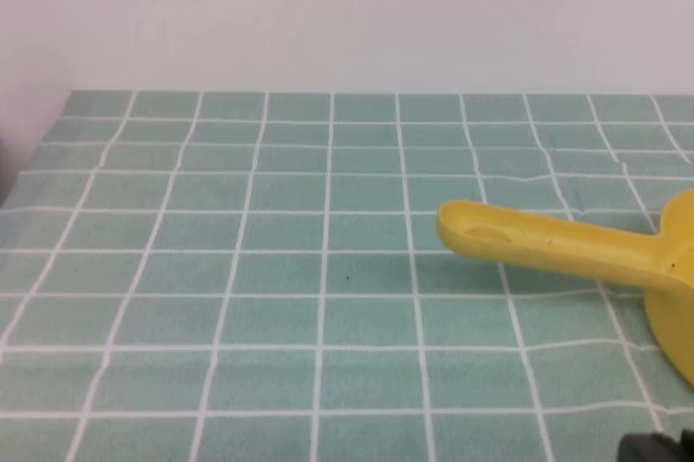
Operator: The handle @ column 489, row 232 — depth (centimetres)? Roughly is fine.
Robot: 34 centimetres.
Operator: If you measured the handle @ column 489, row 232 with a tape, what would you get along its longest side (centimetres)? Roughly is fine.
Robot: 10 centimetres.
